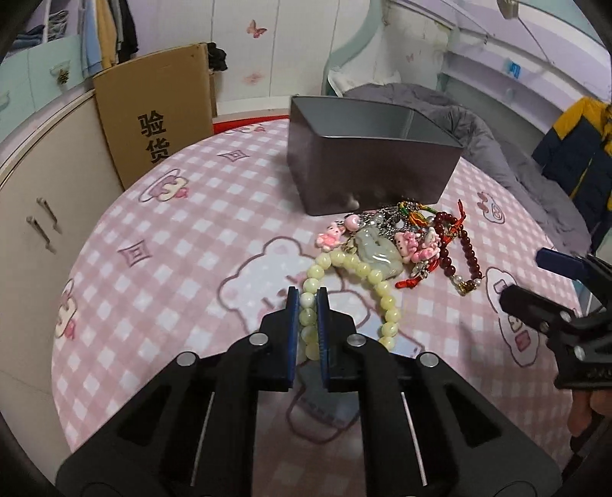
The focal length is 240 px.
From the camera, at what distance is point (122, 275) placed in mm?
125

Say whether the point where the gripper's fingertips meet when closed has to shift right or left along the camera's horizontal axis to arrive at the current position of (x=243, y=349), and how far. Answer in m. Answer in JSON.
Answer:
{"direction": "left", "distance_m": 0.021}

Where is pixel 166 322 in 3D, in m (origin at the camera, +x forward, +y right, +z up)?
(0.112, -0.082, -0.050)

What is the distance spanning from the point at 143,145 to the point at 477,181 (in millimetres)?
1004

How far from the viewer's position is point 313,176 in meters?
0.159

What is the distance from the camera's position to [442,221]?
17.8cm

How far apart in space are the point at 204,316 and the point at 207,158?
0.174 meters

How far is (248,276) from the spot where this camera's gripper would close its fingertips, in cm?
3.9

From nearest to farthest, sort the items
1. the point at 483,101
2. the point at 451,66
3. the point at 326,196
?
the point at 326,196, the point at 483,101, the point at 451,66

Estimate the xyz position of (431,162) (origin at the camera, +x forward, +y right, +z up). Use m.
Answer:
(0.171, 0.103, 0.061)

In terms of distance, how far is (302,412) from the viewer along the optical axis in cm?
9.1

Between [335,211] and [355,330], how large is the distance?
0.117 m

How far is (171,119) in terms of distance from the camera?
67.8 centimetres

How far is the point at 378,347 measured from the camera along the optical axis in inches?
2.80

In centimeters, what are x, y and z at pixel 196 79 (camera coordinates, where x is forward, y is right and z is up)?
(61.0, -37.9, 53.6)

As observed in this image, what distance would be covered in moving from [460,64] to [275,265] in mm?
2272

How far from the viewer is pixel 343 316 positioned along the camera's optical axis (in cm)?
9.1

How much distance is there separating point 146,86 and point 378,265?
0.882 meters

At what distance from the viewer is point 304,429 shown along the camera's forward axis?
0.279 ft

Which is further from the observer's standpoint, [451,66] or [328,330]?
[451,66]

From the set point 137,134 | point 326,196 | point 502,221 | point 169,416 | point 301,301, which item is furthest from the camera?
point 137,134

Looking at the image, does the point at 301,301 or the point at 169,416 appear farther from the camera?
the point at 301,301

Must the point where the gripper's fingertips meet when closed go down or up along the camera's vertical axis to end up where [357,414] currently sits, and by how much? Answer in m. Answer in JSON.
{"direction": "down", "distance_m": 0.055}

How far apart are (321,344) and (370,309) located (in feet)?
0.217

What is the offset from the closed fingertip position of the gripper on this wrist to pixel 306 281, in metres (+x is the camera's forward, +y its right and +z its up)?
(0.001, 0.000, 0.009)

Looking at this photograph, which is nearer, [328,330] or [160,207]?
[328,330]

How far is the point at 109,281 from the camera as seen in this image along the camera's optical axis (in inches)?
4.71
